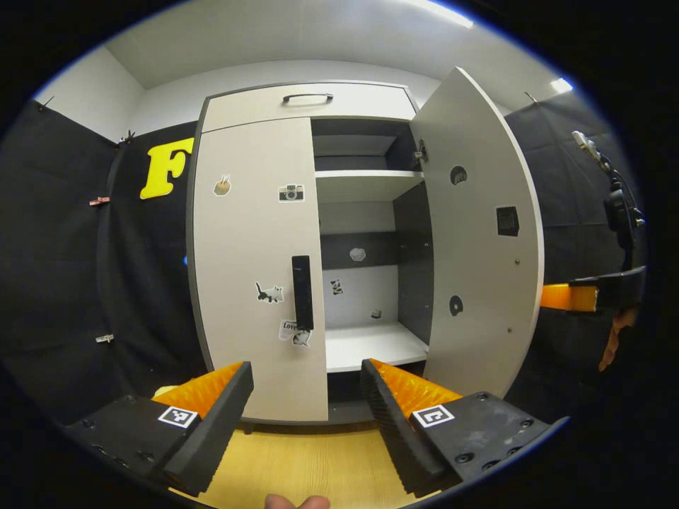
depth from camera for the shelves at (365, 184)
Depth: 524 mm.
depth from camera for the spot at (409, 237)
Depth: 617 mm.
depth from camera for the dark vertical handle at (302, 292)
Depth: 374 mm.
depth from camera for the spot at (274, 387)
Depth: 413 mm.
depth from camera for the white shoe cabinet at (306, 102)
Depth: 412 mm.
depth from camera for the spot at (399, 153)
Depth: 570 mm.
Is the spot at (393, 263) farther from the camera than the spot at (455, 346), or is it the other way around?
It's the spot at (393, 263).
